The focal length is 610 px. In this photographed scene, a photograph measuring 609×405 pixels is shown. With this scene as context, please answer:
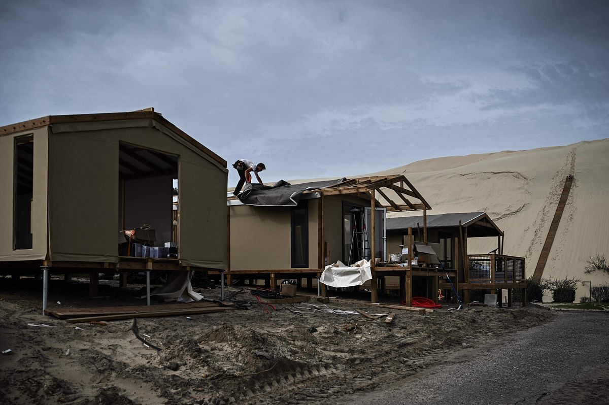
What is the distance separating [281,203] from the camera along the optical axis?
52.8ft

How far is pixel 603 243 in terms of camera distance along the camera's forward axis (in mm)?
35062

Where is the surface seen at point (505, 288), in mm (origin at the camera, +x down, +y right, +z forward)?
(2815, 6624, 19938)

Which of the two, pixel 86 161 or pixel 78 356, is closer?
pixel 78 356

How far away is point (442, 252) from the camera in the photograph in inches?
790

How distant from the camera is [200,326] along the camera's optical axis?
959cm

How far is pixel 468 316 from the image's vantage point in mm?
14461

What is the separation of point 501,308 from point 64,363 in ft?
47.4

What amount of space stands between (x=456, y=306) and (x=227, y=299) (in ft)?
24.4

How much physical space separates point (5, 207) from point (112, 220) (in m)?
1.69

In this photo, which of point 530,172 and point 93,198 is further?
point 530,172

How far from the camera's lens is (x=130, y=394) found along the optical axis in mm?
6082

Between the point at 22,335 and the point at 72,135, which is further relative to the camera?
the point at 72,135

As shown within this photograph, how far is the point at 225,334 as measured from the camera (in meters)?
8.02

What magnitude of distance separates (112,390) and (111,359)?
43.2 inches

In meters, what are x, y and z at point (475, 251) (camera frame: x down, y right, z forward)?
(3.22, 11.25, 39.78)

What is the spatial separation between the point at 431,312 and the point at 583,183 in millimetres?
36063

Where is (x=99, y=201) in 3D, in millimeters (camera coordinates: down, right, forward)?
(-22, -3519, 10383)

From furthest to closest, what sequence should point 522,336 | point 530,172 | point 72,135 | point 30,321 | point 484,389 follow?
point 530,172 > point 522,336 > point 72,135 > point 30,321 > point 484,389

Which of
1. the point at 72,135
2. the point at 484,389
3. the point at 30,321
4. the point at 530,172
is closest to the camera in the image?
the point at 484,389

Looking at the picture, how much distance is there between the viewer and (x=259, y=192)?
17.0 m

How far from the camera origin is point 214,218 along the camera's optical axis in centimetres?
1283

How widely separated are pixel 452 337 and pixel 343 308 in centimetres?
292
